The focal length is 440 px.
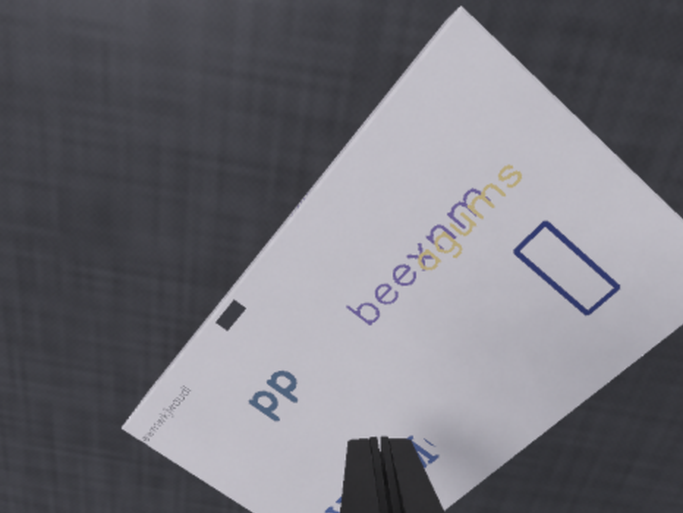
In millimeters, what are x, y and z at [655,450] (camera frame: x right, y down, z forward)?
(111, 69, 158)

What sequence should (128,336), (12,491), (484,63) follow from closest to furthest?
(484,63), (128,336), (12,491)

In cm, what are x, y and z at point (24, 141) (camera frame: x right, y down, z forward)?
(-9.6, -3.5, 13.1)

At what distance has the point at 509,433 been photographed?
13.4 centimetres

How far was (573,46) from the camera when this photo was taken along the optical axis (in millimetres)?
116

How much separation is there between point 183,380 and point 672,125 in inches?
6.17

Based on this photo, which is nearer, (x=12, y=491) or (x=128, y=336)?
(x=128, y=336)

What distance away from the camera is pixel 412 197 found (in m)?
0.111

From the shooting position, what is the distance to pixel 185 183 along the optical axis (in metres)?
0.133

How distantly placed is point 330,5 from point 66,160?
9.0 centimetres

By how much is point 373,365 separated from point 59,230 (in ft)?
0.356

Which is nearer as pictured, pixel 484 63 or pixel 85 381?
pixel 484 63

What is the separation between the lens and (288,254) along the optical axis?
4.63 inches

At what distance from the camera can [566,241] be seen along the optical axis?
4.45 inches

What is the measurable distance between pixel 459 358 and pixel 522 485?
0.077 m

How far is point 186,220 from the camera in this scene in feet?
0.449

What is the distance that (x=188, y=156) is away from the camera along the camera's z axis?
0.130m
